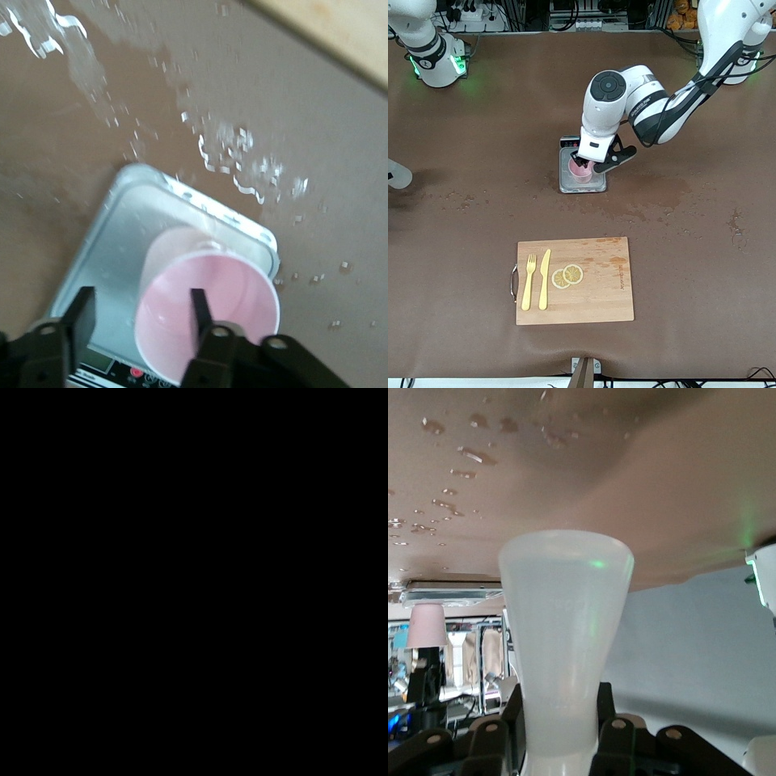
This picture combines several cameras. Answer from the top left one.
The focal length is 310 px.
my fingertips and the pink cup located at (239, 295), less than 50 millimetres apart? No
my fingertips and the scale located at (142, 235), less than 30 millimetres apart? No
